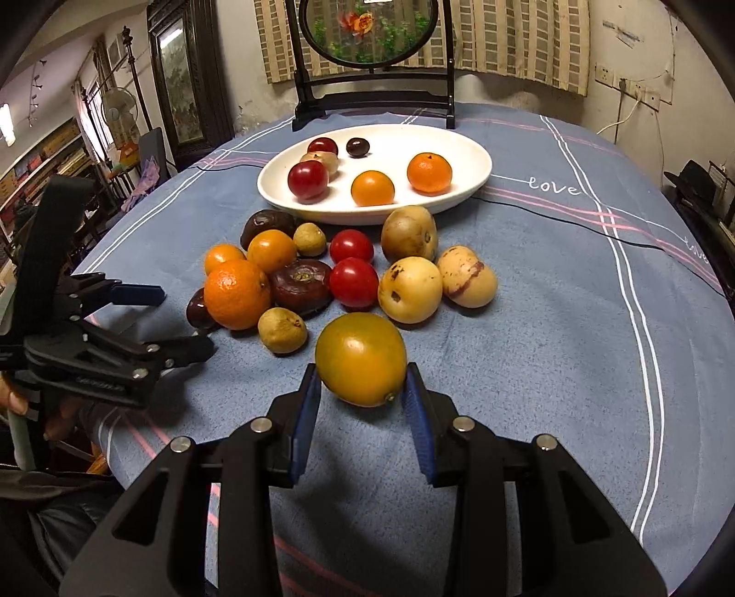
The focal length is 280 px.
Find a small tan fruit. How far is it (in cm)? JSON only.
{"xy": [468, 280], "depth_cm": 15.1}
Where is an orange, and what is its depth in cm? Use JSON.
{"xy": [238, 289], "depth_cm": 15.5}
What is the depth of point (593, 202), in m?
0.23
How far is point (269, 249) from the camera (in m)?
0.19
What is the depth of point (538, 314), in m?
0.16
